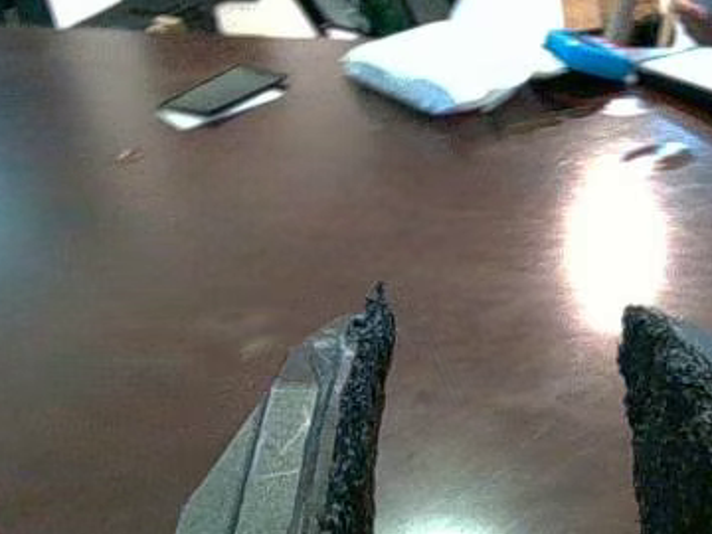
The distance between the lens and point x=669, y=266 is 33.7 centimeters.
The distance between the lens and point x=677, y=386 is 9.0 centimeters.
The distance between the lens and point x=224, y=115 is 57.0 centimeters.
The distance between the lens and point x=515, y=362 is 29.4 centimeters.
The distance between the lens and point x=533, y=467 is 24.8 centimeters.
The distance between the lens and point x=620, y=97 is 51.8 centimeters.
